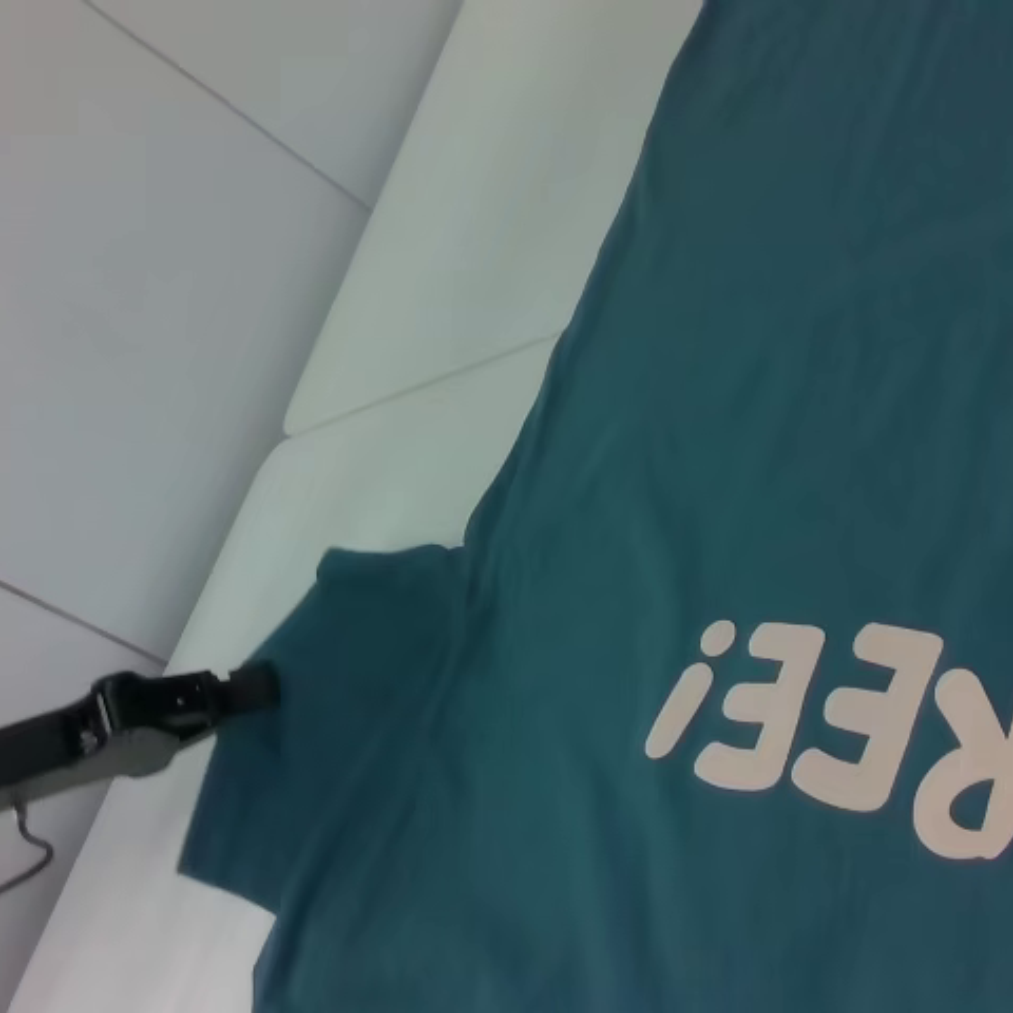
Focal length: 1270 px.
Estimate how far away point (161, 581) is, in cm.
89.9
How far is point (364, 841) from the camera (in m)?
0.535
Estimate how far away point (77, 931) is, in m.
0.768
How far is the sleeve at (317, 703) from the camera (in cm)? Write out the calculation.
Real size ≈ 20.5 cm
Edges: (201, 879), (420, 549)
Apparent size = √((420 - 201)² + (879 - 549)²) = 396 px
Distance from the camera = focal length · real size / apparent size = 1270 · 20.5 / 396 = 65.7 cm
